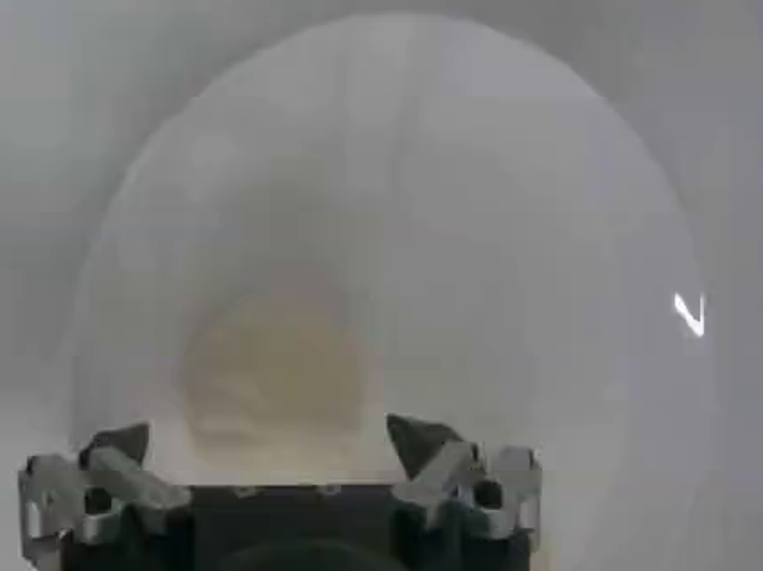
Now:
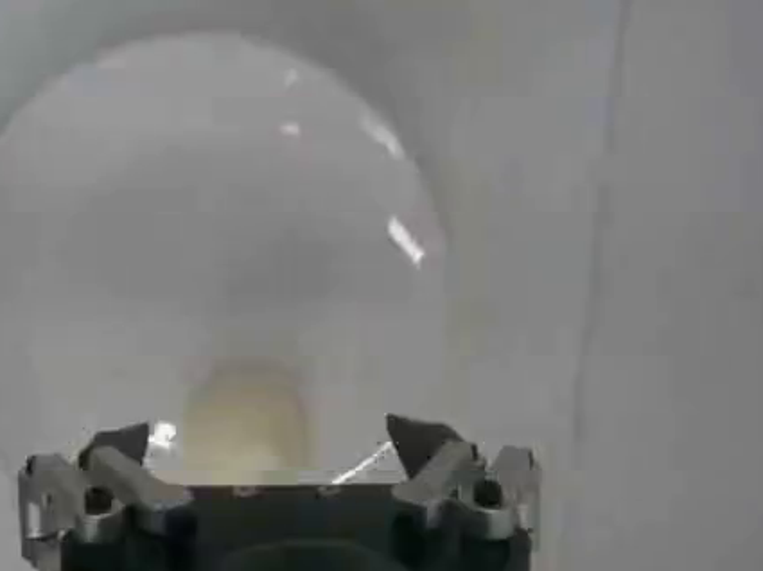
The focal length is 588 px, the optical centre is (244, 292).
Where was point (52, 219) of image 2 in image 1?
[219, 246]
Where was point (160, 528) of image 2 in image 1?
on the gripper
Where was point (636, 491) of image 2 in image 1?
out of view
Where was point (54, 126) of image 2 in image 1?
[216, 117]
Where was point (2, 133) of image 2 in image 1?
[147, 132]
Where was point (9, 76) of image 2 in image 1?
[152, 53]
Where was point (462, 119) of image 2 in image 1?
[732, 69]
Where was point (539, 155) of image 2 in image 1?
out of view
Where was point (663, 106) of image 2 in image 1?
out of view
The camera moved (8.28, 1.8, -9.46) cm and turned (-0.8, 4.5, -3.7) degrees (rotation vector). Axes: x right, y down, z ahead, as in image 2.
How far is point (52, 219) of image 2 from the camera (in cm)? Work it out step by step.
Same point in image 1: (219, 246)
Lens distortion: small
Corrected for the turn = (219, 246) rotated by (0.8, -4.5, 3.7) degrees = (176, 234)
Disparity in x = 176 − 52 = 124 px
Pixels from centre = 176 − 244 = -68 px
Depth = (focal length × move right − pixels from centre × move ahead) / disparity = (588 × 8.28 − (-68) × (-9.46)) / 124 = (4868.64 − 643.28) / 124 = 4225.36 / 124 = 34.1 cm
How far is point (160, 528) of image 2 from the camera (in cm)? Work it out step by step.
Same point in image 1: it moves with the camera, so can't triangulate
Depth by eye ≈ 12.4 cm
